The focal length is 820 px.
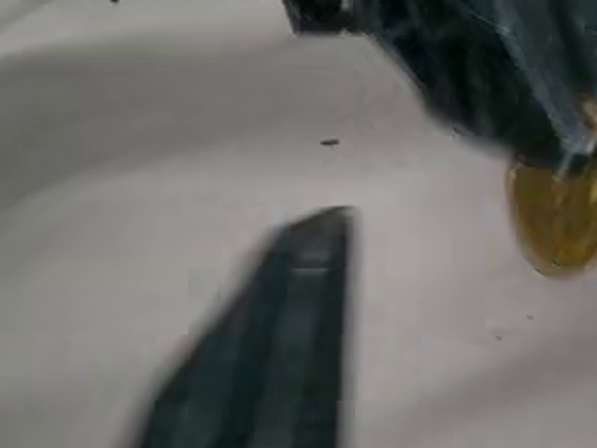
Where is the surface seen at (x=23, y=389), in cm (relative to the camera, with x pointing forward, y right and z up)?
(26.5, -8.3, -5.0)

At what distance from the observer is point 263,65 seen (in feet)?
1.099

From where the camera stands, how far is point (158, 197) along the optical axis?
30.2 cm

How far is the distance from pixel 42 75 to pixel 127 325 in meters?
0.124

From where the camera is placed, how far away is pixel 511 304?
26.2 cm

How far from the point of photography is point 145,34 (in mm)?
351

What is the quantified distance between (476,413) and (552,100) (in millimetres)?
168

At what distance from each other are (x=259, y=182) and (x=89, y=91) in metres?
0.084

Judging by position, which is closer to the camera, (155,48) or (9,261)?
(9,261)

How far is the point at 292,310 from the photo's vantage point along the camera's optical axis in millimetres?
77

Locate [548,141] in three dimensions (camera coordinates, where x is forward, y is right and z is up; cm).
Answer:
(9.3, 3.0, 1.0)

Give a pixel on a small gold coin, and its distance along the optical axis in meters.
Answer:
[562, 217], 0.092 meters

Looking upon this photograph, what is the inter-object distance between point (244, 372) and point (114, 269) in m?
0.223

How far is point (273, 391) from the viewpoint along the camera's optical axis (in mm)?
69

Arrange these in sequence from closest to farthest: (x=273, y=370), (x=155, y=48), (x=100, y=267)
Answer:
(x=273, y=370)
(x=100, y=267)
(x=155, y=48)

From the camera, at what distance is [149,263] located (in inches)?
11.25

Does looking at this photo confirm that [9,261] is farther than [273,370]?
Yes

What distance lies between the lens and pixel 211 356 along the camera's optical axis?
0.242ft
